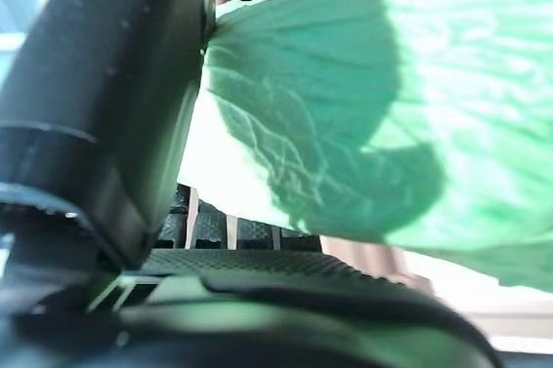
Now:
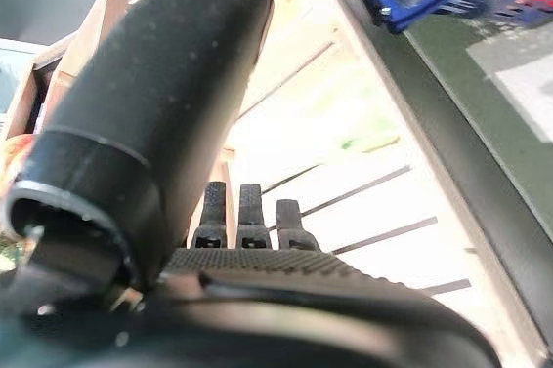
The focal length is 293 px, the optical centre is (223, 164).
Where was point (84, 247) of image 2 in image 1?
on the gripper
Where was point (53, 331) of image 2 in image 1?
on the gripper
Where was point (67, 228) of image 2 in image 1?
on the gripper
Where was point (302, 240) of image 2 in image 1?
on the gripper
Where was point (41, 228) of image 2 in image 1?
on the gripper
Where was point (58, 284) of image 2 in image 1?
on the gripper
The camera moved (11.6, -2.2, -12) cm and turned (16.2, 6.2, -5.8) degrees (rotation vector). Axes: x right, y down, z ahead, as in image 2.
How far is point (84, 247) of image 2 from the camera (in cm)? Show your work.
In image 1: it moves with the camera, so can't triangulate
Depth ≈ 5.1 cm
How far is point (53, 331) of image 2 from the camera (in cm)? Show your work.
In image 1: it moves with the camera, so can't triangulate
Depth ≈ 4.7 cm
